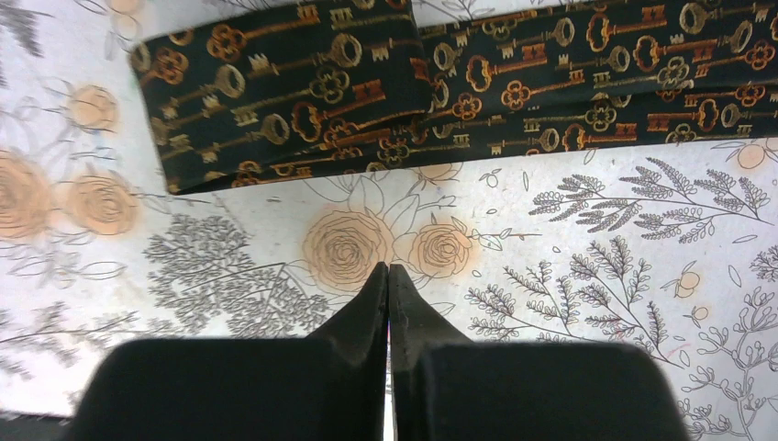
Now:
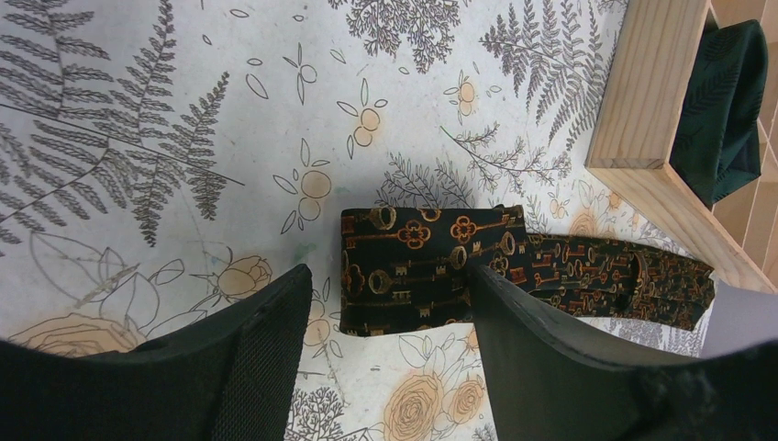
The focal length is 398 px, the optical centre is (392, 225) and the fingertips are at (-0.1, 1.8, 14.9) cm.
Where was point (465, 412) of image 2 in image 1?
[442, 264]
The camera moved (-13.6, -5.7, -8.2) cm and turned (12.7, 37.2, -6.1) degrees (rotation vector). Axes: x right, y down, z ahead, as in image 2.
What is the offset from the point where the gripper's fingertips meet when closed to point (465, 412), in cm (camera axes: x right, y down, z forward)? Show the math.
Same point in image 1: (442, 264)
Lens distortion: small
With the camera's turn undone = (442, 264) rotated by (-12.7, -37.2, 6.1) degrees = (144, 364)
Parallax in x = 144 − 465 = -321 px
Pixels from centre = 144 − 392 = -248 px
Depth = (focal length × move right − pixels from centre × move ahead) ÷ parallax = (398 × (-13.6) − (-248) × (-8.2)) ÷ (-321) = (-5412.8 − 2033.6) ÷ (-321) = -7446.4 ÷ (-321) = 23.2 cm
Right of the camera = (x − centre x) × depth ÷ focal length = (465 − 392) × 23.2 ÷ 398 = 4.3 cm
Down from the camera = (y − centre y) × depth ÷ focal length = (412 − 225) × 23.2 ÷ 398 = 10.9 cm
Offset = (right, down, depth) − fingertips = (4.3, 10.9, 23.2) − (-0.1, 1.8, 14.9) = (4.4, 9.1, 8.3) cm
Between the fingers? no
